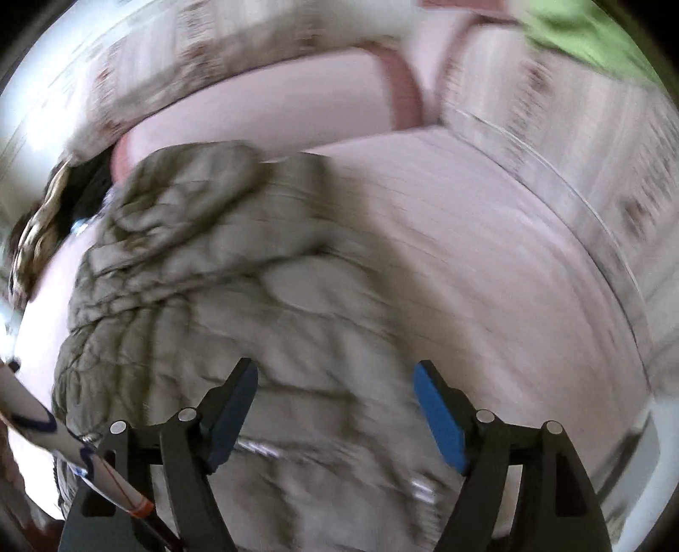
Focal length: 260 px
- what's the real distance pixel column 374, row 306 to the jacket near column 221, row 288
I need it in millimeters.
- Somewhere around 176 millimeters.
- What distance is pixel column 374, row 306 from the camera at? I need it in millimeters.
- It's about 231 millimeters away.
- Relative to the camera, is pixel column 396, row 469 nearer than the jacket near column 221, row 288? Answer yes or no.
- Yes
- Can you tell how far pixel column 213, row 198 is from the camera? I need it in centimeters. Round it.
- The camera is 28 centimeters from pixel column 213, row 198.
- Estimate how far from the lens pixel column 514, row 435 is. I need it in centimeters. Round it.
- It's about 6 centimeters away.
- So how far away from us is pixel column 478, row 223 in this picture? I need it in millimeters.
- Somewhere near 335 millimeters.
